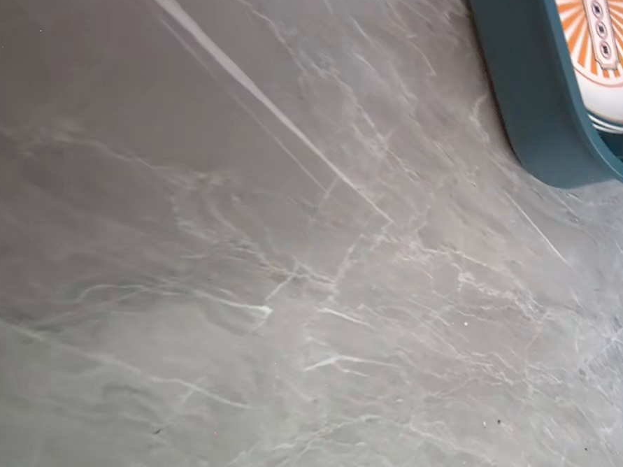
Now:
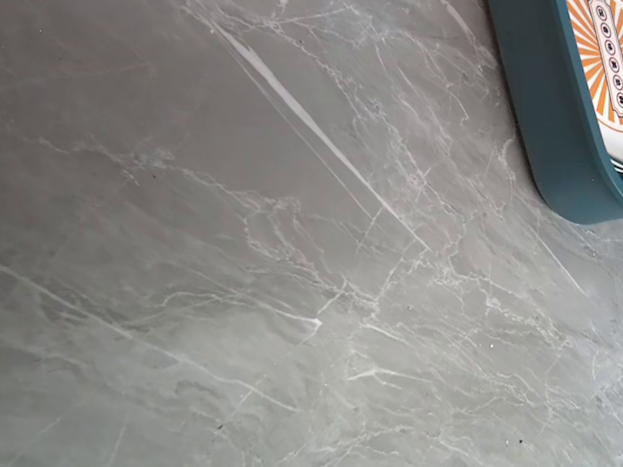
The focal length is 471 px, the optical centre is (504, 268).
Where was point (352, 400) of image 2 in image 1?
[311, 391]
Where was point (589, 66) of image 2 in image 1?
[568, 11]
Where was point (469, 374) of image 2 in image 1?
[441, 355]
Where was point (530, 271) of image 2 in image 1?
[507, 241]
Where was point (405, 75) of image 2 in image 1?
[359, 24]
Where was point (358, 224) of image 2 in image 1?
[309, 197]
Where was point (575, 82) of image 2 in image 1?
[550, 29]
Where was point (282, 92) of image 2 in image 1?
[211, 48]
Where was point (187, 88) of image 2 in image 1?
[92, 45]
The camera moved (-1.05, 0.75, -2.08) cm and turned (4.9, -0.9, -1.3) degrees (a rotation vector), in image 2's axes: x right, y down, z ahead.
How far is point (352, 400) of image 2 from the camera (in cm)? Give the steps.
Same point in image 1: (311, 391)
Lens distortion: small, but non-square pixels can throw off triangulation
Depth ~ 22.1 cm
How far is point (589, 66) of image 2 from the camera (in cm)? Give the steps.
Same point in image 1: (568, 11)
Lens distortion: small, but non-square pixels can throw off triangulation
Depth ~ 33.5 cm
